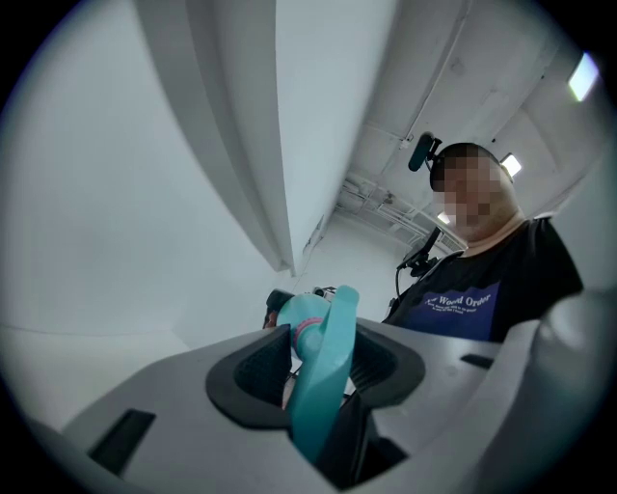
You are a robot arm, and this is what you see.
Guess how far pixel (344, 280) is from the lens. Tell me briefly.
Estimated at 7.9 feet.
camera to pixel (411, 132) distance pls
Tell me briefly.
Roughly 3.6 feet from the viewpoint.
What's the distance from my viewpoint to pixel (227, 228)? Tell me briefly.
1.7 feet, roughly.
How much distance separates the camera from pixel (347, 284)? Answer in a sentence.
I'd estimate 7.8 feet.
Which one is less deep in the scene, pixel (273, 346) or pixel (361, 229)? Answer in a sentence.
Pixel (273, 346) is nearer.
